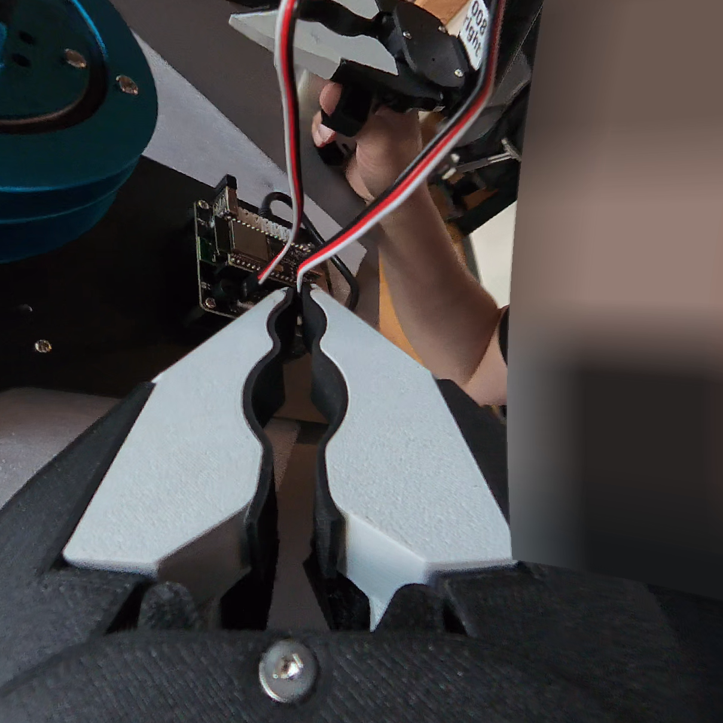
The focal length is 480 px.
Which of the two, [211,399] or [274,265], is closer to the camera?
[211,399]

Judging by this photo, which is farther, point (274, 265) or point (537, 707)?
point (274, 265)

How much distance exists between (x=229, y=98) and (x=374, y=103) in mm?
103

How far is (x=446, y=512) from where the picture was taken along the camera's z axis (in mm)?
74

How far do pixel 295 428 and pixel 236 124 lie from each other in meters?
0.220

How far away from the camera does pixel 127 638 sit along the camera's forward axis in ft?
0.170

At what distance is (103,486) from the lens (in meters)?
0.071

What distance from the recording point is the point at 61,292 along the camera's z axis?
0.162 m

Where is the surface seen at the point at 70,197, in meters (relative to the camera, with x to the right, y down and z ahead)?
(-0.074, -0.042, 0.111)

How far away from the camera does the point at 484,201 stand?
364.5 centimetres

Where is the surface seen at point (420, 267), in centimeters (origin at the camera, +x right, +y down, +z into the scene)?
(5.2, -9.0, 45.6)

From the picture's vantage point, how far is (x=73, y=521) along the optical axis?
6.6 centimetres

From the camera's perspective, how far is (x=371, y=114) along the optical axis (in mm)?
320

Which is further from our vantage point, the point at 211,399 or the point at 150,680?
the point at 211,399

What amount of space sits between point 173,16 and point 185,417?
36.6cm

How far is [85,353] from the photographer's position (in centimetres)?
15.9

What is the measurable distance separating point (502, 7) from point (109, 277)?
25.4cm
